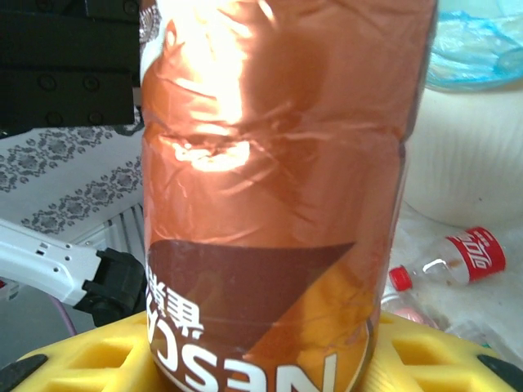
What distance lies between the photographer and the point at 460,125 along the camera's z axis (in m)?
0.345

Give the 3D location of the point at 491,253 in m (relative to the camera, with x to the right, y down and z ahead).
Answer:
(0.272, 0.064, 0.376)

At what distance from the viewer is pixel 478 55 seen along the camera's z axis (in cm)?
28.6

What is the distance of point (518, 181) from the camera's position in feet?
1.246

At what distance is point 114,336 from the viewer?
0.071 meters

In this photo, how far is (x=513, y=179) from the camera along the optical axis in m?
0.379

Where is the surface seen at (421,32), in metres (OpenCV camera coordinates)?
(0.027, -0.028, 0.054)

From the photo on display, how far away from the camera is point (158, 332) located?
0.063 meters

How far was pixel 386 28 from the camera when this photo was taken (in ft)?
0.164

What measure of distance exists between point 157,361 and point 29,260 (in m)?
0.397

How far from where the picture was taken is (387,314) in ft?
0.269

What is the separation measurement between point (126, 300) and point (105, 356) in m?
0.387

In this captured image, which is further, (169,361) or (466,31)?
(466,31)

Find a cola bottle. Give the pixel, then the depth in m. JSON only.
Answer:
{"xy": [459, 256], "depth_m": 0.384}

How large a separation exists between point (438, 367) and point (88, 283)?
421mm

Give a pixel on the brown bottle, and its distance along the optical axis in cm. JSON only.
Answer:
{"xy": [278, 187], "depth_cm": 5.0}

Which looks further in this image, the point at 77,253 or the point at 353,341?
the point at 77,253

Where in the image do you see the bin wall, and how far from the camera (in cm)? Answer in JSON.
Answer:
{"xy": [466, 171], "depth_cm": 38.9}

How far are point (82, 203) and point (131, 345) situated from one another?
719mm

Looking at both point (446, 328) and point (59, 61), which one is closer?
point (59, 61)
